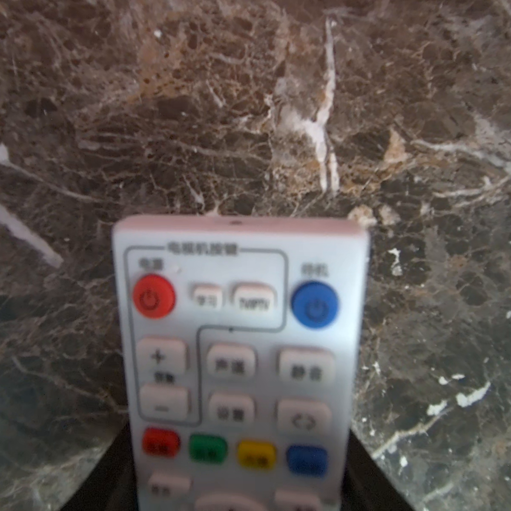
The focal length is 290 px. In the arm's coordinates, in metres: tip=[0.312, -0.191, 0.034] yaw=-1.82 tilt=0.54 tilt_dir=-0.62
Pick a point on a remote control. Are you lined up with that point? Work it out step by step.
Remote control: at (240, 295)
Going straight down, the gripper lands at: (231, 412)
Offset right in the picture ≈ -0.006 m, ignoring height (the point only appears right of the landing spot because of the viewpoint)
Offset up in the picture ≈ 0.041 m
Picture right, in the arm's axes = (cos(yaw), sin(yaw)) = (cos(-1.82), sin(-1.82)) = (-0.247, -0.969)
Picture up, in the arm's axes = (-sin(yaw), cos(yaw)) = (0.969, -0.247)
Move = offset right × picture right + offset up × picture up = -0.006 × (-0.247, -0.969) + 0.041 × (0.969, -0.247) = (0.041, -0.004) m
New position = tip + move = (0.312, -0.191) + (0.041, -0.004) = (0.353, -0.195) m
Length of the move = √(0.041² + (-0.004)²) = 0.041 m
Lined up (within 0.02 m)? 0.041 ≥ 0.02, so no
